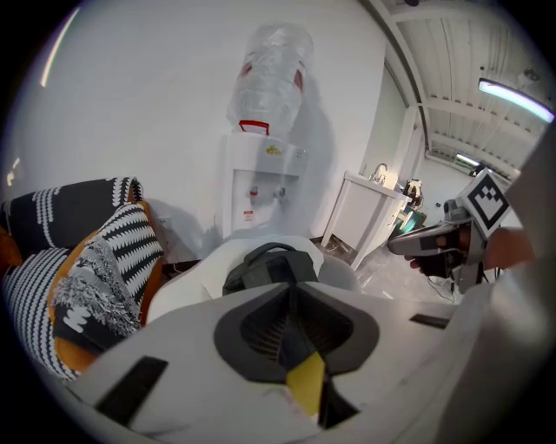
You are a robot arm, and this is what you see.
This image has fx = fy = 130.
From the camera's point of view, which is nearer: the spot at pixel (404, 209) or the backpack at (268, 267)? -> the backpack at (268, 267)
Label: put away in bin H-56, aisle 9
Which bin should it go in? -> Bin H-56
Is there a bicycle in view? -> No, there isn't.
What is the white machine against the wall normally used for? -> It is used for dispensing drinking water.
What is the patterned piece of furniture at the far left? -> A sofa or armchair.
